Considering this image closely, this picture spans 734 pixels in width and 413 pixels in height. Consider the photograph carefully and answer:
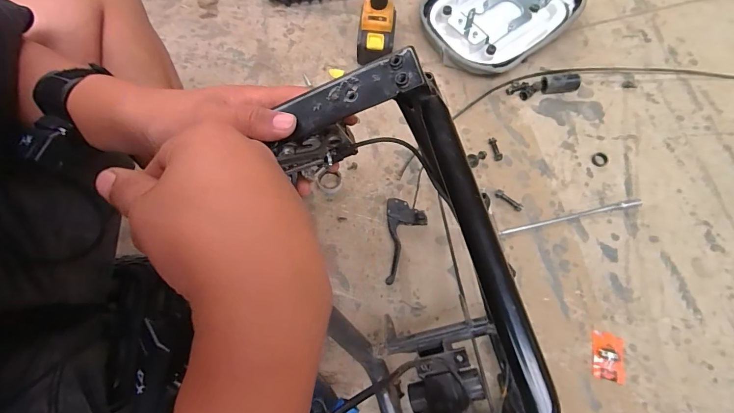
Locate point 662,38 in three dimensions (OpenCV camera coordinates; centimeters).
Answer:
(68.5, -38.9, 83.7)

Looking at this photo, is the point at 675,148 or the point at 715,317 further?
the point at 675,148

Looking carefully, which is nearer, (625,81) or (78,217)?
(78,217)

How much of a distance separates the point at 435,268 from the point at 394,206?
0.135 metres

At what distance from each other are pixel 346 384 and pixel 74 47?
22.91 inches

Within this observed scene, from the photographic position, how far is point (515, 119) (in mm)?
758

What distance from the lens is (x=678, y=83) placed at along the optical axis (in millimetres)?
793

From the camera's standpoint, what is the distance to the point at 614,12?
0.867 m

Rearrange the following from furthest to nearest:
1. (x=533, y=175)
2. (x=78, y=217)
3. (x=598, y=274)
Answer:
(x=533, y=175) > (x=598, y=274) > (x=78, y=217)

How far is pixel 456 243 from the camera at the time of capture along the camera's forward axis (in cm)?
66.4

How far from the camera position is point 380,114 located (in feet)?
2.472

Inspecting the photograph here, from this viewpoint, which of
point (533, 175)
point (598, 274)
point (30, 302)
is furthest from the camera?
point (533, 175)

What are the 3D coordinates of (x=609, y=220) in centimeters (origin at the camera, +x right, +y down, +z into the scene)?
(45.9, 2.7, 68.4)

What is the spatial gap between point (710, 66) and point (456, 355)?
34.91 inches

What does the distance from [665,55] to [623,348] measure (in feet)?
2.193

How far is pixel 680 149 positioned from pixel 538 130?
0.939 feet

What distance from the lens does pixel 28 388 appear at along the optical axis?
351 mm

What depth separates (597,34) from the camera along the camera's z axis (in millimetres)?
844

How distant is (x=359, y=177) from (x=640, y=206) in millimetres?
537

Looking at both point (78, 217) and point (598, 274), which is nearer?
point (78, 217)

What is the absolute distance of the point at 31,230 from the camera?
0.387m

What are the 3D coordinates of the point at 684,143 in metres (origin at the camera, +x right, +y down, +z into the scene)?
(0.656, -0.130, 0.745)

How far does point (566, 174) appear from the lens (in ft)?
2.363
